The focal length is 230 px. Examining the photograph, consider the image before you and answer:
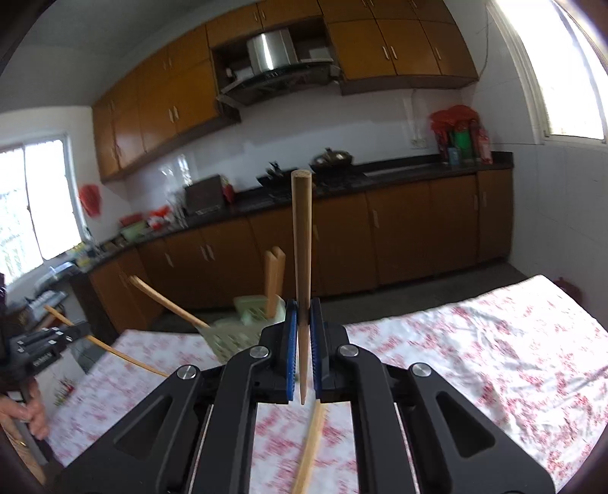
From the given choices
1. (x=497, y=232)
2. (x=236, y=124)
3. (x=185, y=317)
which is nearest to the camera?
(x=185, y=317)

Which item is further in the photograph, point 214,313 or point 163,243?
point 214,313

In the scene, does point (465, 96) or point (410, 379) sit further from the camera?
point (465, 96)

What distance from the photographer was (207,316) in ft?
5.786

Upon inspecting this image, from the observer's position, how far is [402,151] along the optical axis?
67.24 inches

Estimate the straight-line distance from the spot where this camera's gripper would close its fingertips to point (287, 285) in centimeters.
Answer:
150.8

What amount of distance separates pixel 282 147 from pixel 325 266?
1.046 meters

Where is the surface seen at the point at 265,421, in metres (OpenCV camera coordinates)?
(-0.056, 0.258, 0.271)

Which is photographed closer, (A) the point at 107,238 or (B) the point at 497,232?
(B) the point at 497,232

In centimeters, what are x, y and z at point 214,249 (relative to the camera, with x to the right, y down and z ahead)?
(-62.5, 1.8, 157.2)

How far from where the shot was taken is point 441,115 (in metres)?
1.439

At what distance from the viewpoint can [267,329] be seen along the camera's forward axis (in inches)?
3.82

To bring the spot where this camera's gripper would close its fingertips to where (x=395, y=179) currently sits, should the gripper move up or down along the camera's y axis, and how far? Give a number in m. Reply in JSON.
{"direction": "up", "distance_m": 0.435}

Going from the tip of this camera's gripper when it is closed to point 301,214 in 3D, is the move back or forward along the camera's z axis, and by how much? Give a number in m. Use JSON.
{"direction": "back", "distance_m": 0.041}

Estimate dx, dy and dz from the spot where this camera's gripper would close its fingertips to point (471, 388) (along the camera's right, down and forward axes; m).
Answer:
(0.240, 0.167, 0.095)

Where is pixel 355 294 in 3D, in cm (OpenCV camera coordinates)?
(36.9, 34.1, 163.5)

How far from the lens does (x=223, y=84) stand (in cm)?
143.9

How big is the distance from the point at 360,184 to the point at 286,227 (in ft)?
1.741

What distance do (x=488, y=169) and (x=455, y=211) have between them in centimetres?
40.5

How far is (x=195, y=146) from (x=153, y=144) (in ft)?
1.439

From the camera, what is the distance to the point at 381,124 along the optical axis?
5.432 feet

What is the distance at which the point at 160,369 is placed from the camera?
0.399m

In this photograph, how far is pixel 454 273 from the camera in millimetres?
1490

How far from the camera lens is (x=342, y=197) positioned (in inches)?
53.34

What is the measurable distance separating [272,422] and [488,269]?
1815 millimetres

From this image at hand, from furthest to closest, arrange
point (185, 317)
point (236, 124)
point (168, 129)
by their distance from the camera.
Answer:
point (236, 124)
point (168, 129)
point (185, 317)

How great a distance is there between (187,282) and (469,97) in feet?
9.379
